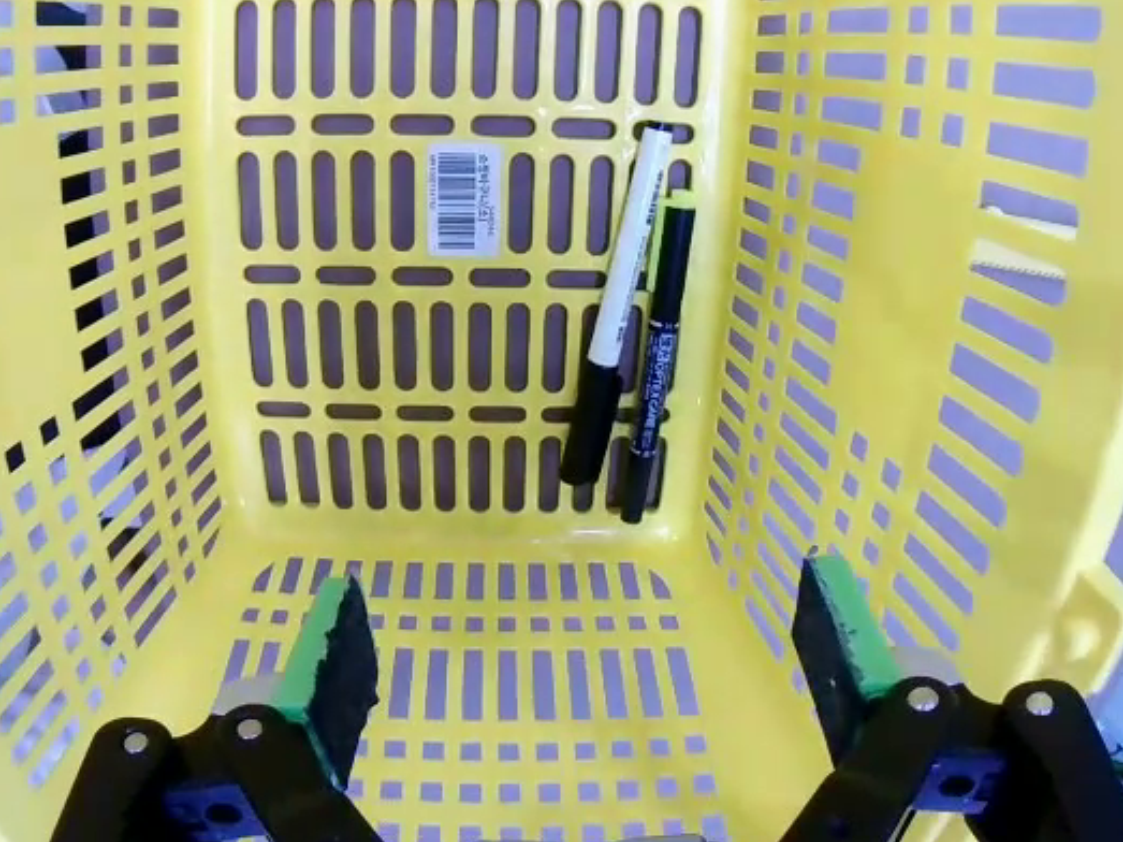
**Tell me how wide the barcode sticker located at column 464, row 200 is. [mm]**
25

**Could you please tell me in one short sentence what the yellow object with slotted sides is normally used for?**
It is a basket, normally used for holding and carrying items.

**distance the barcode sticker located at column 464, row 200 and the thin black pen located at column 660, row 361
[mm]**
93

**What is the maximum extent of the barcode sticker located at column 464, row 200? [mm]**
39

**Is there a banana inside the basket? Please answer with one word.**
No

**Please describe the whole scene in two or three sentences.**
The view looks down into a yellow plastic basket with slotted sides and base. Two pens or markers lie side by side toward the right of the base, and a white barcode label is stuck near the middle. A gripper with black linkages and green-and-black fingertips reaches in from the bottom of the view.

